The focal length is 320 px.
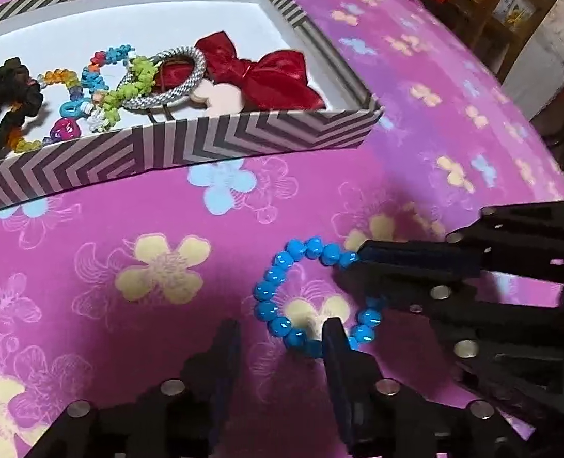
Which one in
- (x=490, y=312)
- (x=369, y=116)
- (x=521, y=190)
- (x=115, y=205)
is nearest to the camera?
(x=490, y=312)

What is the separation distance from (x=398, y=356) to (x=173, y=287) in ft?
0.391

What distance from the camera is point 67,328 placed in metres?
0.110

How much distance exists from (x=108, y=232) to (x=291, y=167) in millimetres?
109

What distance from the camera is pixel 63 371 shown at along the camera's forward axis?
101mm

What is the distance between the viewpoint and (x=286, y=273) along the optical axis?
0.503 feet

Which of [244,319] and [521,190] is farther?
[521,190]

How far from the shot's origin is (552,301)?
227mm

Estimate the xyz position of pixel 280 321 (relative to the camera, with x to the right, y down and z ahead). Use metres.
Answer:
(-0.001, 0.041, 0.138)

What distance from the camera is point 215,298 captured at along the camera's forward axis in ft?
0.453

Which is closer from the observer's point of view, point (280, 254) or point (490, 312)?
point (490, 312)

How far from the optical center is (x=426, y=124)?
26.5 cm

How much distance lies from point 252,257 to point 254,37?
209 mm

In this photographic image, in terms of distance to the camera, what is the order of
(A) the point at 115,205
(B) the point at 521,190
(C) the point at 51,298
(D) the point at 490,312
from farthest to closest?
(B) the point at 521,190, (A) the point at 115,205, (C) the point at 51,298, (D) the point at 490,312

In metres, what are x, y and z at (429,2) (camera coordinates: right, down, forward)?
(0.525, -0.821, 0.834)

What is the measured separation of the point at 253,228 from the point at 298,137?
0.197 feet

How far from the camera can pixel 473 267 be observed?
0.117 metres

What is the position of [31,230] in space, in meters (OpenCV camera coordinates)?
(-0.125, -0.001, 0.122)

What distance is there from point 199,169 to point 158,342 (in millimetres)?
93

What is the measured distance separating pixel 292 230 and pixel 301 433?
102mm

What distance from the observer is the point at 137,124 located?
0.551ft

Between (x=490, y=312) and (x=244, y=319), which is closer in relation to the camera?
(x=490, y=312)

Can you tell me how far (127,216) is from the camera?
14.2cm
